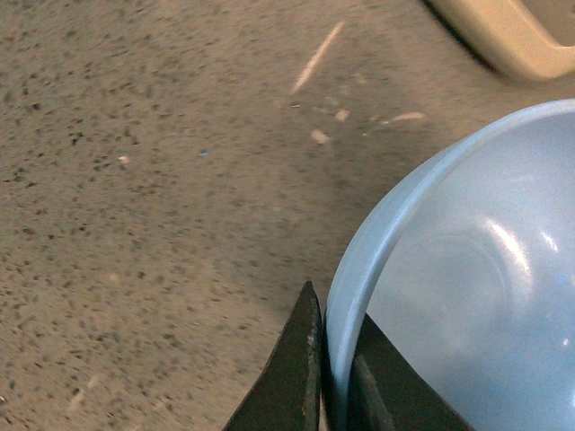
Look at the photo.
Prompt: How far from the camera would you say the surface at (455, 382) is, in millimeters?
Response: 135 mm

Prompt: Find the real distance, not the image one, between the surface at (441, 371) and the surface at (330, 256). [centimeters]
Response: 6.4 cm

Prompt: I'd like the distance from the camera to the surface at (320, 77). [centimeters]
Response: 18.2 cm

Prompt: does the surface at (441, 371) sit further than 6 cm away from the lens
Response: yes

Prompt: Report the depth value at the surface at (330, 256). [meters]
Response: 0.165 m

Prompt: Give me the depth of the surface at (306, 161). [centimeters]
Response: 17.0 cm

